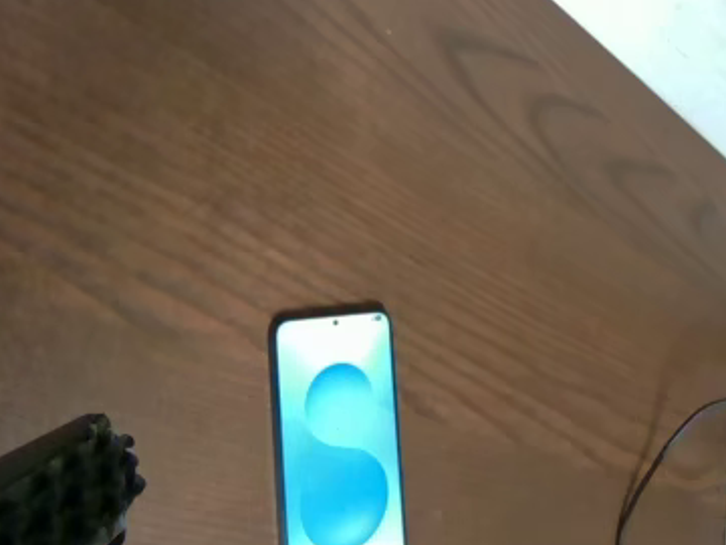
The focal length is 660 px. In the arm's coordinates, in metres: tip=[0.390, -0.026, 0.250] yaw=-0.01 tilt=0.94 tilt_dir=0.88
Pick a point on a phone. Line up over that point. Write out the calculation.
Phone: pixel (341, 513)
Going straight down, the gripper lands at: (60, 398)
Error right in the picture ≈ 0.142 m
Error up in the picture ≈ -0.062 m
Picture right, in the arm's axes = (cos(yaw), sin(yaw)) = (cos(-0.01), sin(-0.01)) = (1.000, -0.010)
Picture up, in the arm's axes = (-sin(yaw), cos(yaw)) = (0.010, 1.000)
Move = error right · picture right + error up · picture up = 0.142 · (1.000, -0.010) + (-0.062) · (0.010, 1.000) = (0.141, -0.063) m
New position = tip + move = (0.390, -0.026) + (0.141, -0.063) = (0.531, -0.089) m
Distance to move = √(0.141² + (-0.063)²) = 0.154 m
Lined up already (within 0.02 m)? 0.154 ≥ 0.02, so no
